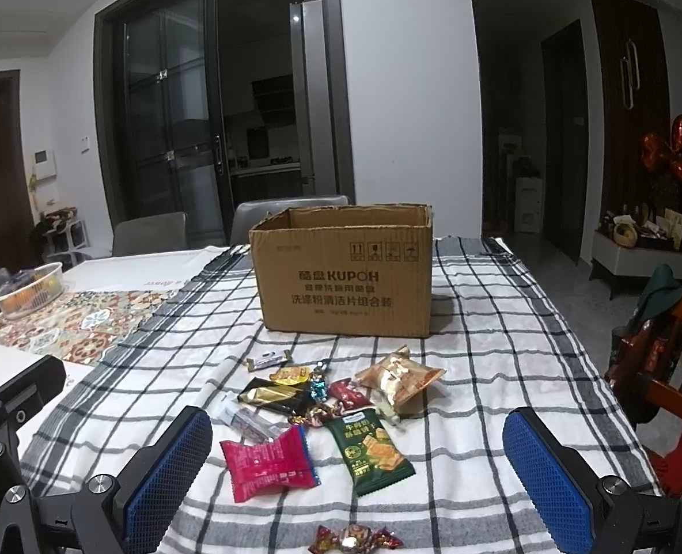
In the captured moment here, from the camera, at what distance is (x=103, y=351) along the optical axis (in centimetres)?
50.0

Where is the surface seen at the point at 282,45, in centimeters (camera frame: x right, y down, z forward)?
(-66.2, -254.8, 326.1)

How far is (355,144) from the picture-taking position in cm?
156.0

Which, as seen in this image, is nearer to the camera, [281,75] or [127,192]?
[127,192]

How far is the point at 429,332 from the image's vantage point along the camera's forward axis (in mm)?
474

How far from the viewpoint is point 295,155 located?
3887 mm

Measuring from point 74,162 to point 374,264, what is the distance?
2444mm

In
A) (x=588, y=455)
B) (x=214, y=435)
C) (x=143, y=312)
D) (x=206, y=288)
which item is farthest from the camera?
(x=206, y=288)

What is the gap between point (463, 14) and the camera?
1.221 m

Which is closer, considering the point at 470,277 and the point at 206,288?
the point at 470,277

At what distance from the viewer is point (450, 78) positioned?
4.458 feet

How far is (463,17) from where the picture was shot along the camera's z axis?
122.6 cm

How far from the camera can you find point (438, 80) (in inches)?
54.10

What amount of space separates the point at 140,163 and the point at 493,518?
2350 mm

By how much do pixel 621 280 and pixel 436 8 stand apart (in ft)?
7.010

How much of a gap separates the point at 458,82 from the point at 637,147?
1652 mm

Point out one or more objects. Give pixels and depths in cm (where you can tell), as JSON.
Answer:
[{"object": "clear plastic sachet", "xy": [249, 422]}, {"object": "open brown cardboard box", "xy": [347, 281], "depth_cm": 44.8}, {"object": "small red-and-gold twisted candy", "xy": [356, 540], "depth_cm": 19.6}, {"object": "pink foil snack packet", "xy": [269, 462], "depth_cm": 25.8}, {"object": "black-and-gold bar wrapper", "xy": [275, 396], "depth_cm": 36.1}, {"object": "black-and-white checked tablecloth", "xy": [497, 367], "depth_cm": 38.2}]

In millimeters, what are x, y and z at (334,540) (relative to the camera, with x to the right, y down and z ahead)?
(-7, 185, 201)
